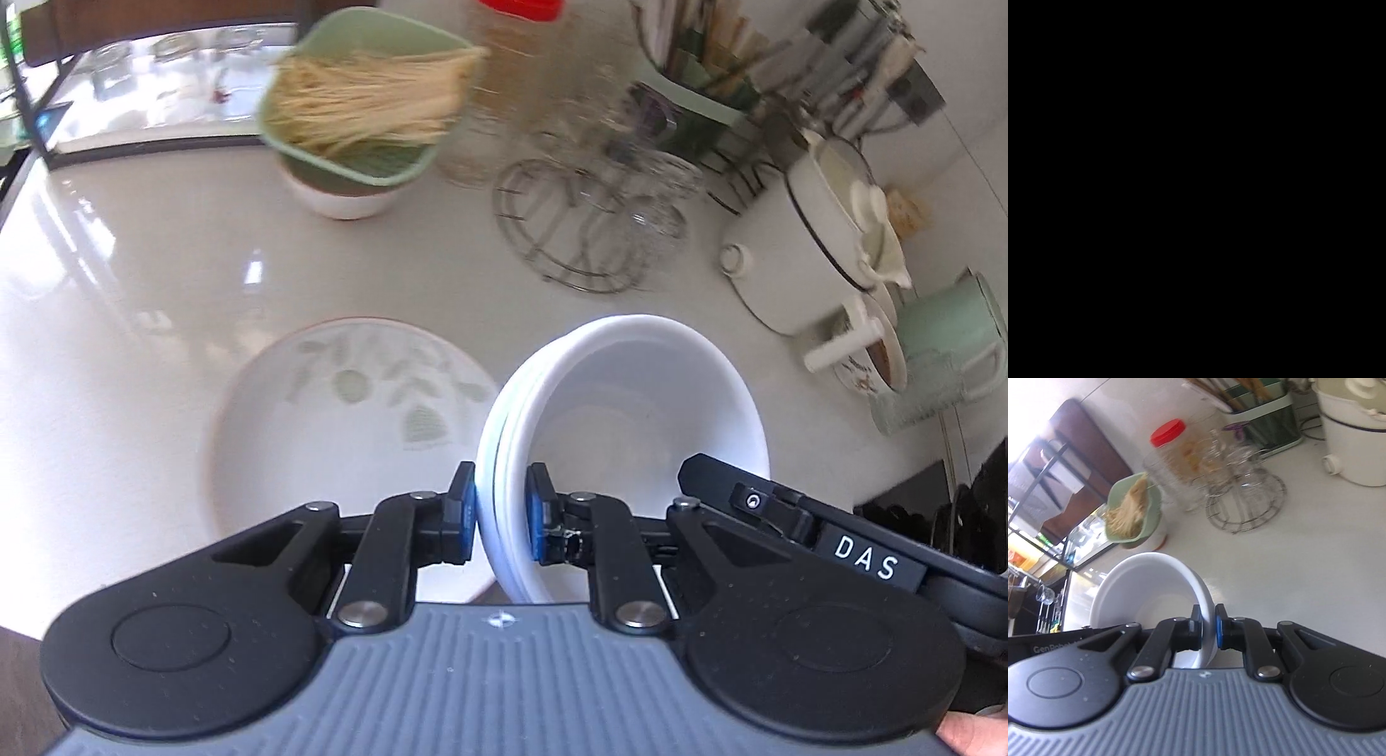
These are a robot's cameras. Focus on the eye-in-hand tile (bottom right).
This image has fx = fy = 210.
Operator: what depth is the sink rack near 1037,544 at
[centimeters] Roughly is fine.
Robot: I'd say 52 cm.
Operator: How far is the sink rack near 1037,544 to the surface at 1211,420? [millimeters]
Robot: roughly 589 mm
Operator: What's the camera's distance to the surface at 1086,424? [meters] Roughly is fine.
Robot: It's roughly 0.39 m from the lens.
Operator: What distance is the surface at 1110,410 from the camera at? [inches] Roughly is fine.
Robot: Around 16 in.
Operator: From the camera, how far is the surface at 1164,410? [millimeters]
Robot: Close to 420 mm.
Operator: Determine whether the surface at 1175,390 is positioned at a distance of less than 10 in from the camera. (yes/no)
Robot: No.
